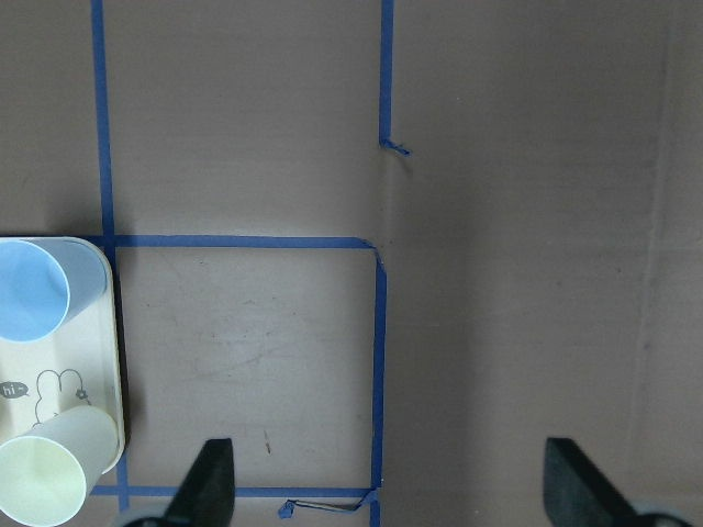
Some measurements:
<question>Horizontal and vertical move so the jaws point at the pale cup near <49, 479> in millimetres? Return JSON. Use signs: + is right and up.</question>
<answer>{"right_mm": -277, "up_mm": -157}</answer>
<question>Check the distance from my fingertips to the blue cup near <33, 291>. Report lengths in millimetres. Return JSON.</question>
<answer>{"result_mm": 394}</answer>
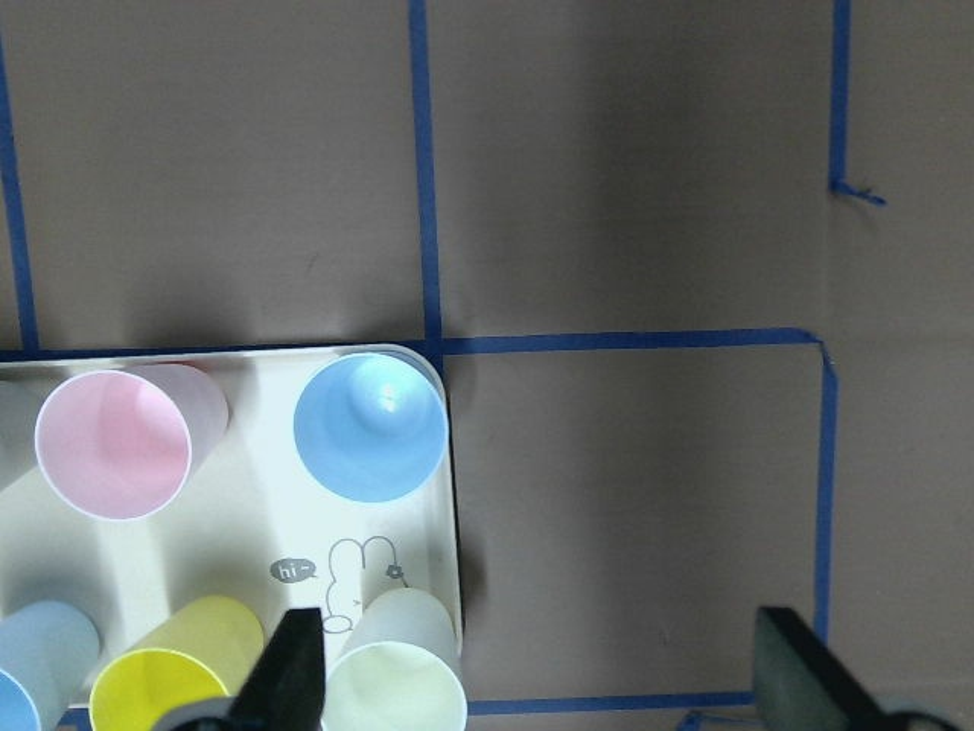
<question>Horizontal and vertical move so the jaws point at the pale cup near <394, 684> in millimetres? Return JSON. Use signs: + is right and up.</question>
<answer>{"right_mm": -74, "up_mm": -167}</answer>
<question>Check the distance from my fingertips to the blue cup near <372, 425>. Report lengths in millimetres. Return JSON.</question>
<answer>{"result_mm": 283}</answer>
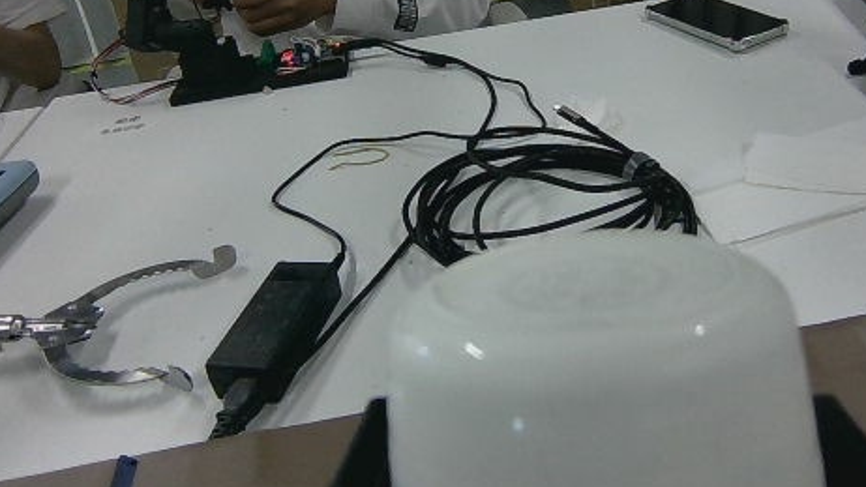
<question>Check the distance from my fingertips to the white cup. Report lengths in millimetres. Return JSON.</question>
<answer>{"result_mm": 61}</answer>
